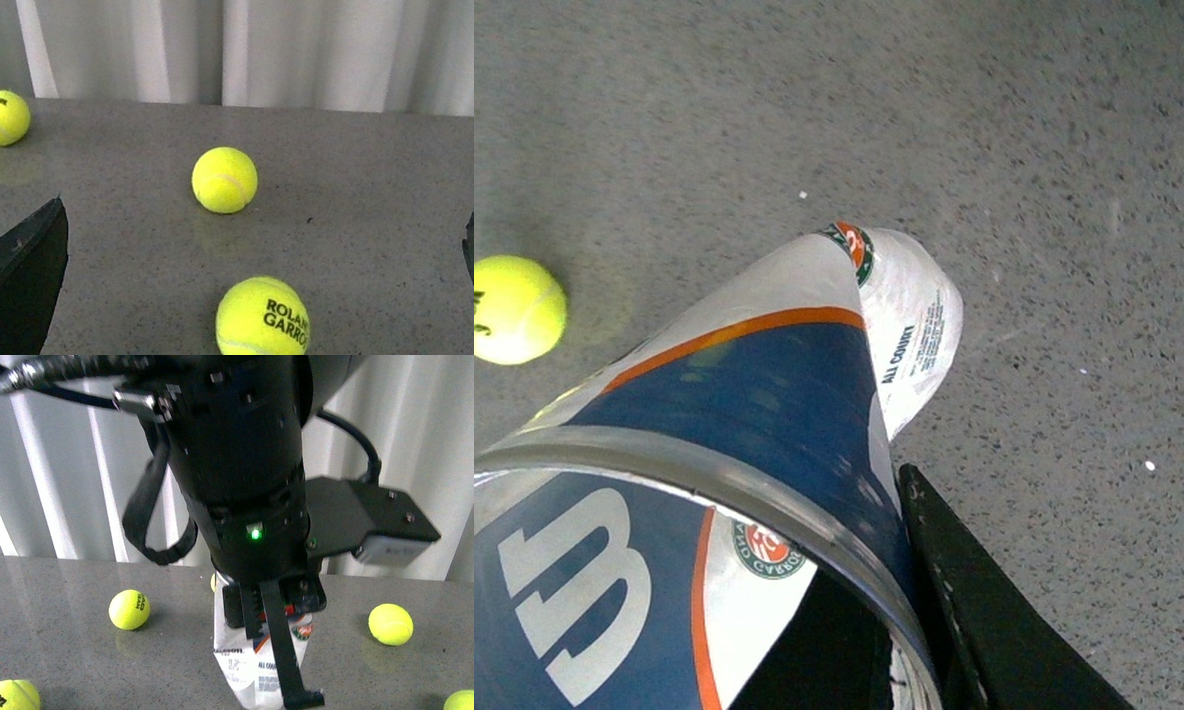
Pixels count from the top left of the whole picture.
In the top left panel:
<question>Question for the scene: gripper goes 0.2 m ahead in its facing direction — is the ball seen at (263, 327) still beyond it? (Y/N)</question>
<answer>N</answer>
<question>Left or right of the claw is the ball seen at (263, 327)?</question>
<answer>Right, that's it.</answer>
